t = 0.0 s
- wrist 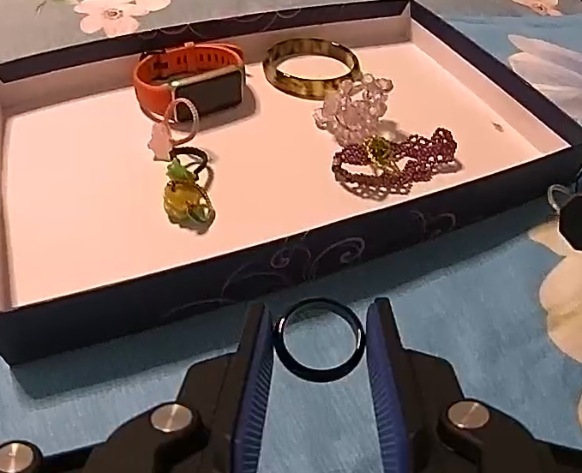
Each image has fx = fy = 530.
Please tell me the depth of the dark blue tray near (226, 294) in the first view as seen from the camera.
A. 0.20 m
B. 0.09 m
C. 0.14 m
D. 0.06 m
A
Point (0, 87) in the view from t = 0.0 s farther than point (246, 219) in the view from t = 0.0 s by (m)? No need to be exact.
0.04 m
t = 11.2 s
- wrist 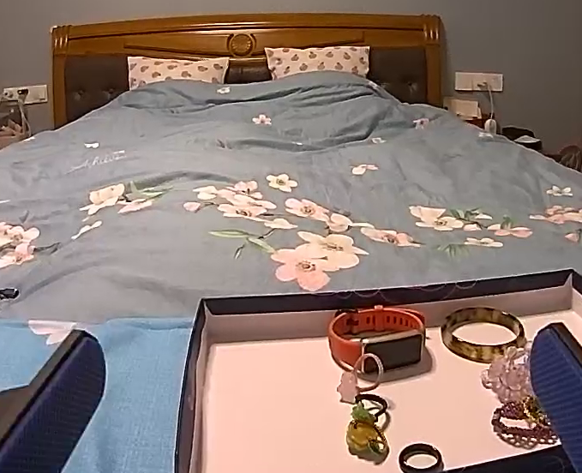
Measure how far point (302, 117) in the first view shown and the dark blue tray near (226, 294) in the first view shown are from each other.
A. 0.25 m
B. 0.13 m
B
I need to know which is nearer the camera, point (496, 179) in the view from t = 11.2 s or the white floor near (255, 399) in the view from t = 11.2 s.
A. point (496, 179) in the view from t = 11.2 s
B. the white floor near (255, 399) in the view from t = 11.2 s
B
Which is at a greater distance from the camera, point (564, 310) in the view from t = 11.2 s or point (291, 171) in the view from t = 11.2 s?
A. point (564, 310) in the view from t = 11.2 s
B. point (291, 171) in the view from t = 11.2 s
B
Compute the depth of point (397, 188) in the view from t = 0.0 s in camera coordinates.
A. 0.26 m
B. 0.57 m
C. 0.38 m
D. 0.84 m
A
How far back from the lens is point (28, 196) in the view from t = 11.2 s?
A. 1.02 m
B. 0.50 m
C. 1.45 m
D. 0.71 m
A
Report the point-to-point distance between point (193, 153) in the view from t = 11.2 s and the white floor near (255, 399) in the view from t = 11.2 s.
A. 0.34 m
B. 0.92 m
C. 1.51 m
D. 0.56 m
B
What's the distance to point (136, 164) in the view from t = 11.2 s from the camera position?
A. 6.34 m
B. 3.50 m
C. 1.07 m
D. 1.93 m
C
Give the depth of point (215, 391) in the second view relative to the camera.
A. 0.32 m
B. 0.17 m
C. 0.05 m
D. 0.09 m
A
